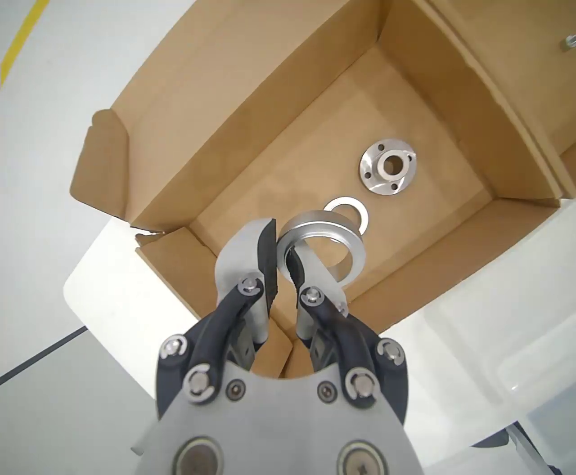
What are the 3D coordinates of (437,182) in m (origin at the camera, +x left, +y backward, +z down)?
(-0.162, -0.217, -0.060)

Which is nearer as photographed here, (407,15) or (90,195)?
(407,15)

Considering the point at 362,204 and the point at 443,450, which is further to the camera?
the point at 443,450

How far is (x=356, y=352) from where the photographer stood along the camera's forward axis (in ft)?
0.214

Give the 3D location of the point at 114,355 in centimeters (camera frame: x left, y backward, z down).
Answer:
(27.1, -33.6, 18.8)

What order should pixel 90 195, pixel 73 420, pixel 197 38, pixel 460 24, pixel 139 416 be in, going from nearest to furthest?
pixel 460 24, pixel 90 195, pixel 197 38, pixel 73 420, pixel 139 416

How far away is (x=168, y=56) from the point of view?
0.287 metres

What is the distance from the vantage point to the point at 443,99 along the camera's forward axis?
0.185 metres

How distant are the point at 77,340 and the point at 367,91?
2.616 ft

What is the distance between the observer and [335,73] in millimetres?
205

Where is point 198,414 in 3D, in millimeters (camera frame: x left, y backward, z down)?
(20, -51, 43)

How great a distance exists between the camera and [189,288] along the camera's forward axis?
0.739 feet

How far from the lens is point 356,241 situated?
114 millimetres

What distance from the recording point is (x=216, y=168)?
218mm

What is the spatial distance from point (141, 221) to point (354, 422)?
0.240 metres

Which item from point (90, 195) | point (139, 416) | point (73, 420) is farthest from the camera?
point (139, 416)

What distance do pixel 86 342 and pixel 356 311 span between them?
692 mm

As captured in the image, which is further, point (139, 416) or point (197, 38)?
point (139, 416)

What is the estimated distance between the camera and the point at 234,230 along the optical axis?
0.860ft

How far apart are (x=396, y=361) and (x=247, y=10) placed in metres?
0.352

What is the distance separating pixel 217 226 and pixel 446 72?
0.866ft

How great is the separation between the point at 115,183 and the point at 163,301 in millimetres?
166

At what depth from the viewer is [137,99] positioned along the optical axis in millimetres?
309
